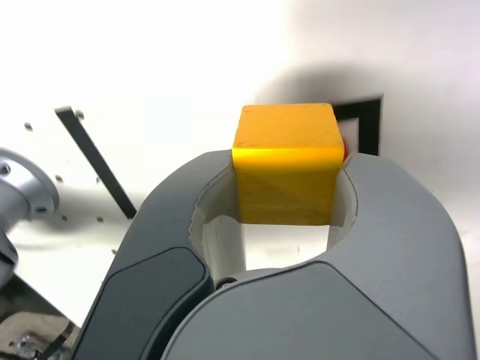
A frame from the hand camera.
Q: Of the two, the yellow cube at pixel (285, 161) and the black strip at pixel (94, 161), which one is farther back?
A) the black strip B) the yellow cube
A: A)
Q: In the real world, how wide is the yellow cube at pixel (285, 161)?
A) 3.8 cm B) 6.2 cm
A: A)
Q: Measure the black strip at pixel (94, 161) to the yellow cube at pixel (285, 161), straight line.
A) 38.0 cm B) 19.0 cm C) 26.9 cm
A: C)
